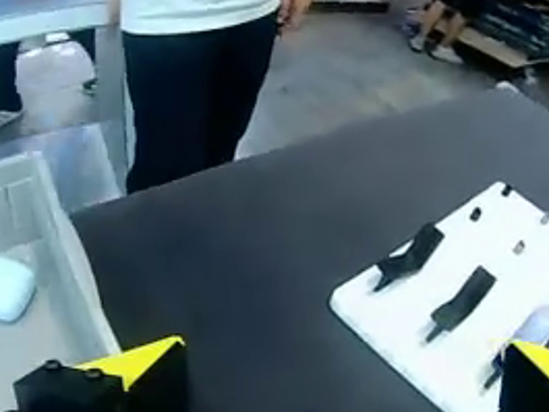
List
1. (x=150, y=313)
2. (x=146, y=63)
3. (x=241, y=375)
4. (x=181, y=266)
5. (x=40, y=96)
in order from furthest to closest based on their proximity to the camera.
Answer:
(x=40, y=96), (x=146, y=63), (x=181, y=266), (x=150, y=313), (x=241, y=375)

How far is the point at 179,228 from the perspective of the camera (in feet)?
1.193

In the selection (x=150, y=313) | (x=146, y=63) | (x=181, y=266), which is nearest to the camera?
(x=150, y=313)

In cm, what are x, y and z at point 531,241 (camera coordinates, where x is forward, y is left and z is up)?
(40.7, -27.1, -4.1)

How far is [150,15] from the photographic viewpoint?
2.271ft

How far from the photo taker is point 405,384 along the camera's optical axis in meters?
0.277

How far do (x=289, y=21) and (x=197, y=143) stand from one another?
32.1cm

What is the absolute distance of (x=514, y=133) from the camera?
61.2cm

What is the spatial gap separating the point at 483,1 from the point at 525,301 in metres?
2.906

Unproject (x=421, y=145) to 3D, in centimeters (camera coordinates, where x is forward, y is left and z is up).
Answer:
(53.4, -18.8, 7.7)

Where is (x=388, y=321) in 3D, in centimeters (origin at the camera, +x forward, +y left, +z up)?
(31.3, -8.4, -8.8)

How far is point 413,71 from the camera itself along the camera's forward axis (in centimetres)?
260.0

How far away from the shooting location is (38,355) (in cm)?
26.2

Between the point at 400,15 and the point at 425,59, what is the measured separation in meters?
1.049

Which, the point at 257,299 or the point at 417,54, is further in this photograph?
the point at 417,54

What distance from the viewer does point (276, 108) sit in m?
2.028

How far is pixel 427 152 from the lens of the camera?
0.527 m

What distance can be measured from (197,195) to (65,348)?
0.612 ft

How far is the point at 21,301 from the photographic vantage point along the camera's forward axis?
0.280 metres

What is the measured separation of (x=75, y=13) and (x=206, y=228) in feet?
2.350

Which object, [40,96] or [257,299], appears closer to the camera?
[257,299]

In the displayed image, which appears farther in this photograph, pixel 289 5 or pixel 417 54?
pixel 417 54

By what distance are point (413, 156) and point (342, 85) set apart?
74.03 inches
